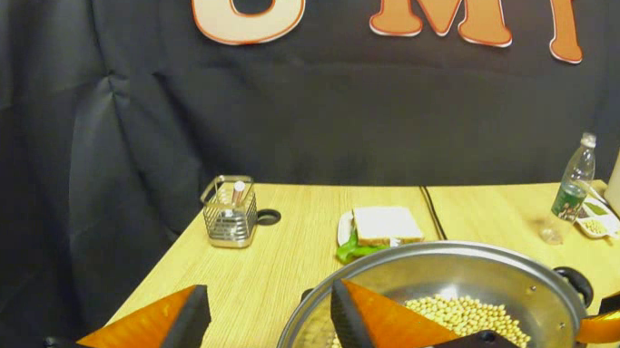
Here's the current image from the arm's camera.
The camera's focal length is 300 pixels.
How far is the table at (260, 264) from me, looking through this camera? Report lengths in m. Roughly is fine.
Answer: about 0.40 metres
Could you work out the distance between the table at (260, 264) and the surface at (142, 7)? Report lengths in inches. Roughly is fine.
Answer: about 26 inches
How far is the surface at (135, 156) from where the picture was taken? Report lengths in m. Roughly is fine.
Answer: about 0.60 metres
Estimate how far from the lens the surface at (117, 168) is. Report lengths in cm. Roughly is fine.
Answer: about 56 centimetres
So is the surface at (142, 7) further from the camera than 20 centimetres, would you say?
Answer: yep
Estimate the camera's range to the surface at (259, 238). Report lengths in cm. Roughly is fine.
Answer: about 46 centimetres
